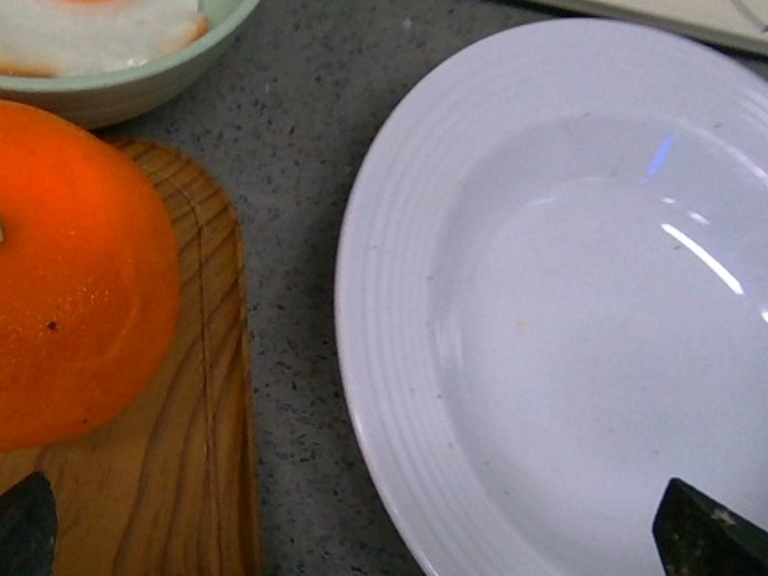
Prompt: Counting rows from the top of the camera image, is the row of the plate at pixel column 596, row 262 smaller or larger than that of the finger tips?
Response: smaller

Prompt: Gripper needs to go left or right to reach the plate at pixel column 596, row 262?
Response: right

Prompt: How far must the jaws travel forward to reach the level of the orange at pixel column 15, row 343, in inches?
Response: 1.5

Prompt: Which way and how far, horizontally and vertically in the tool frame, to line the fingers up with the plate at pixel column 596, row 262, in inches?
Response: right 3.9, down 1.0

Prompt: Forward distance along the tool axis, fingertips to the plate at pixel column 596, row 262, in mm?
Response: 156

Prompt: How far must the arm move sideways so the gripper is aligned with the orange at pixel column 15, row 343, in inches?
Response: left 2.3

